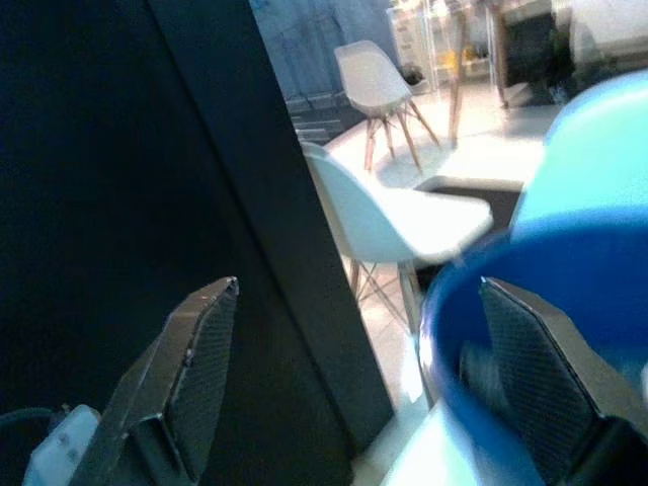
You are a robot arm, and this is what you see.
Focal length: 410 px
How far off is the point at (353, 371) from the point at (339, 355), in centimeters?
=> 6.7 centimetres
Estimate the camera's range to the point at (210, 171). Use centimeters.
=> 62.8 centimetres
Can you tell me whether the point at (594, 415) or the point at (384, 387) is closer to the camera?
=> the point at (594, 415)
